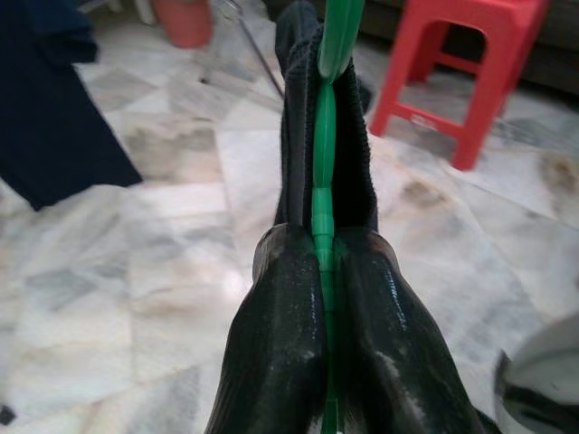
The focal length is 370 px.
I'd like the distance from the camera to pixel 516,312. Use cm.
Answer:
83.7 centimetres.
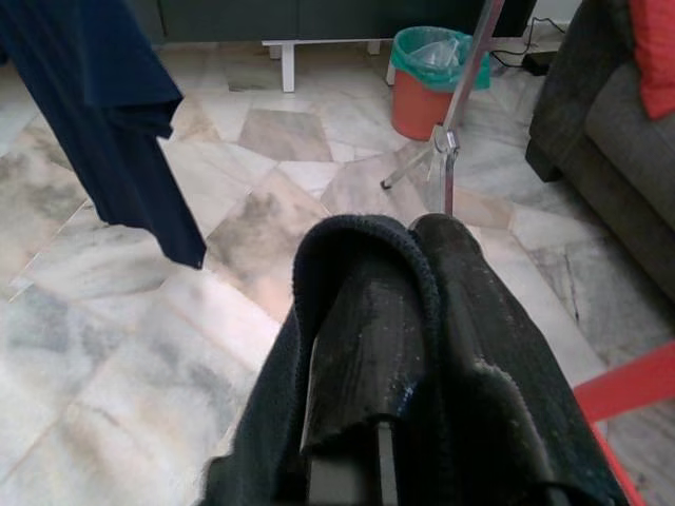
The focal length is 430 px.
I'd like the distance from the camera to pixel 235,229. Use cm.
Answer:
105.7 centimetres.
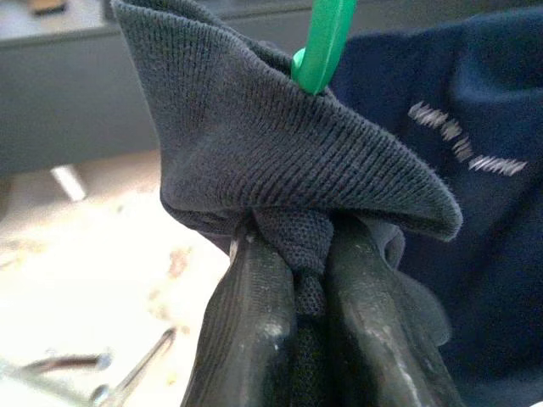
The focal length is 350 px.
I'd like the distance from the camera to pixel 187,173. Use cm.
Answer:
8.9 centimetres.
